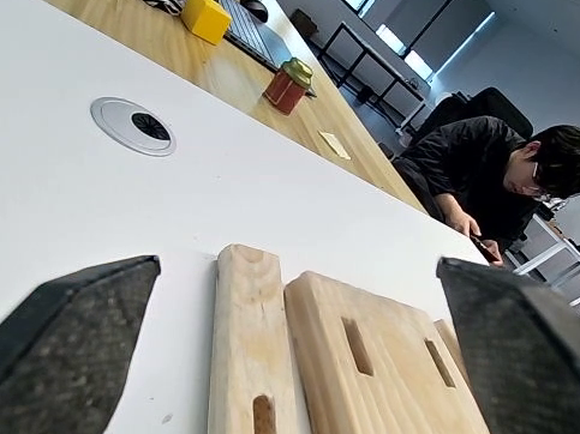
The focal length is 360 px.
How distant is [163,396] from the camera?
0.150 metres

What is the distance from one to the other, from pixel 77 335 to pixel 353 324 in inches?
7.33

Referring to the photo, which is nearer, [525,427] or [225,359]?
[525,427]

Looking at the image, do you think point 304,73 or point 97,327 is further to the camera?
point 304,73

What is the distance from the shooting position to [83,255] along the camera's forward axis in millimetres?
171

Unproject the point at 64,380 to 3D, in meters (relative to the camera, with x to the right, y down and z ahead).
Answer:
(-0.036, 0.026, 0.057)

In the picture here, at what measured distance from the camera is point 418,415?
0.200 m

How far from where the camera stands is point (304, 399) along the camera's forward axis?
192 millimetres

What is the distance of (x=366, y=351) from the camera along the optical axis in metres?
0.212

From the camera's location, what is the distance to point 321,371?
18.8cm

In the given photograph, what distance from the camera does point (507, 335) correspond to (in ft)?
0.218

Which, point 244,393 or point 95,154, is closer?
point 244,393

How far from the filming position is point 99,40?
1.040 ft

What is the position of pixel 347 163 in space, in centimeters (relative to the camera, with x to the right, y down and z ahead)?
(9.7, -8.9, 61.0)

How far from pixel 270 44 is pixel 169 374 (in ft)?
2.580

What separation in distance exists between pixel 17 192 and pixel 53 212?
0.018 meters

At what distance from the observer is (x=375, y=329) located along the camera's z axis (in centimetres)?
23.4

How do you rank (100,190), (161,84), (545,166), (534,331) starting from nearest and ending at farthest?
(534,331)
(100,190)
(161,84)
(545,166)

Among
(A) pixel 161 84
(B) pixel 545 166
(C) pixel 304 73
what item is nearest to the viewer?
(A) pixel 161 84

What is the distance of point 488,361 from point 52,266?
0.168m

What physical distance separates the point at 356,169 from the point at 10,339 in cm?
59.5

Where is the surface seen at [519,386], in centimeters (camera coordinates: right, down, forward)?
(4.0, 3.0, 6.3)

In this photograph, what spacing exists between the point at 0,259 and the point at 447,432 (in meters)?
0.241
